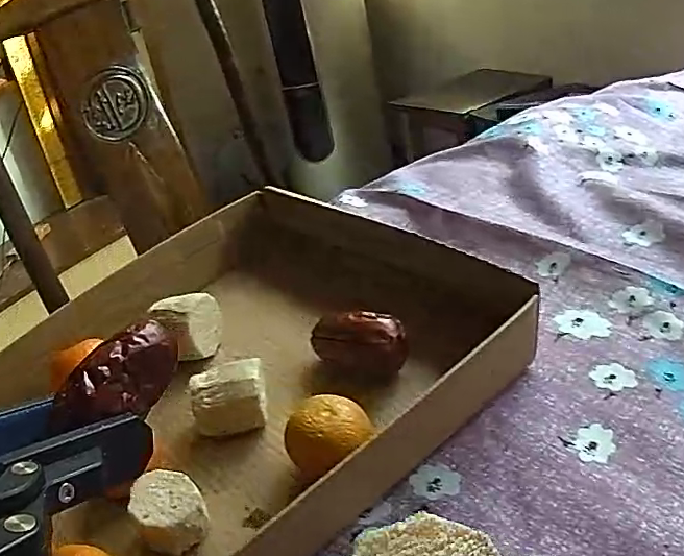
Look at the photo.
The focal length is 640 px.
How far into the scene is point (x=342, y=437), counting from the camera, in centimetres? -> The depth is 23 cm.
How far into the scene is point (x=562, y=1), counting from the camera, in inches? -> It's roughly 58 in from the lens.
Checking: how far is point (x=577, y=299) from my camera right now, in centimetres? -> I'd say 32 cm.
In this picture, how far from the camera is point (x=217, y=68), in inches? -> I'd estimate 80 in.
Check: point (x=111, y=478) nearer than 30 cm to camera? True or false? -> True.
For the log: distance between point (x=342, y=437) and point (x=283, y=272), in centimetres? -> Estimated: 17 cm.
